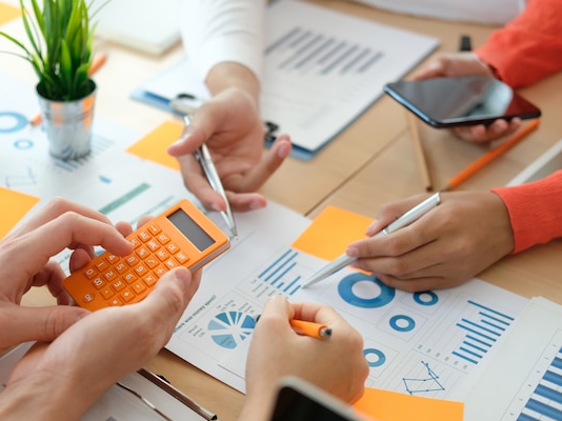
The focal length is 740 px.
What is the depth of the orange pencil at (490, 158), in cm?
109.1
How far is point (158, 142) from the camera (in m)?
1.115
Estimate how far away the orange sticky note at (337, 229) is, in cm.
95.4
